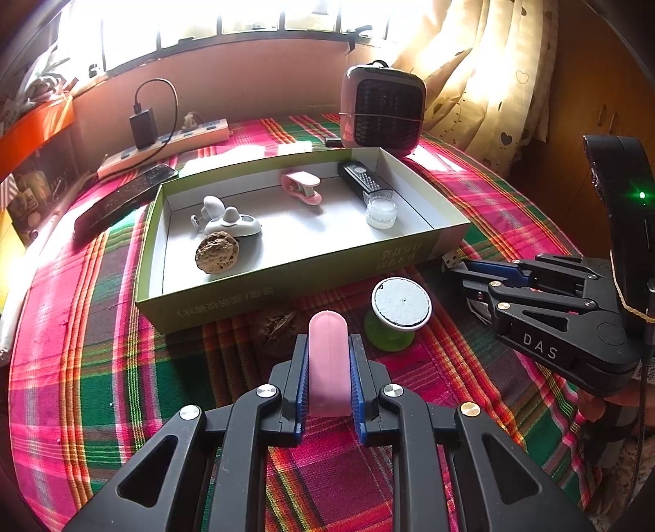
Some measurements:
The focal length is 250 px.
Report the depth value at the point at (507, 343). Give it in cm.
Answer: 10.2 cm
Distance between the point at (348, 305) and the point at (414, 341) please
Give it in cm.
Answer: 4.9 cm
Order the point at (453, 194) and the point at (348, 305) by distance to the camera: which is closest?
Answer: the point at (348, 305)
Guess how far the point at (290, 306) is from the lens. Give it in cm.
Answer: 13.5 cm
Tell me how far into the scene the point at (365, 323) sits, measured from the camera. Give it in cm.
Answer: 15.1 cm
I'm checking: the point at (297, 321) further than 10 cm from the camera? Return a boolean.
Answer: true
